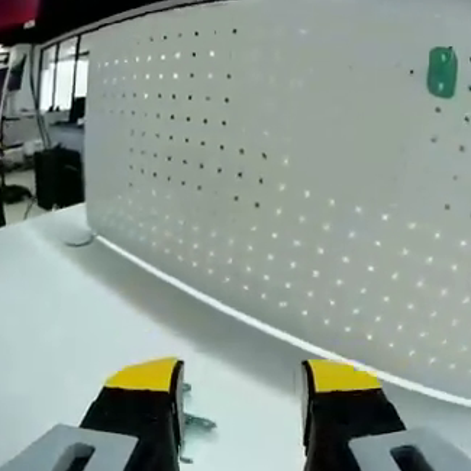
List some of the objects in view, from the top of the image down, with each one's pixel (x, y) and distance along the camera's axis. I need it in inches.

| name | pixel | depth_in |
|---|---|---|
| green plastic hook | [442, 63] | 7.3 |
| black chair | [77, 110] | 97.8 |

